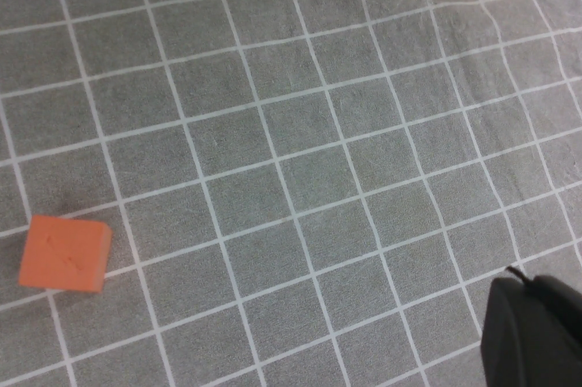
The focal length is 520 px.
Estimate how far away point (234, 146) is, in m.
0.34
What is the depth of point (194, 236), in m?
0.32
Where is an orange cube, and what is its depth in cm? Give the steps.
Position in the image: (68, 243)
Edge pixels: (61, 289), (69, 219)
Span in the image = √((69 − 61)² + (289 − 219)²) = 70 px
Physical span ≈ 3.5 cm
Depth = focal length × physical span / span in the image = 520 × 3.5 / 70 = 26.0 cm
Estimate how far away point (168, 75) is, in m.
0.34
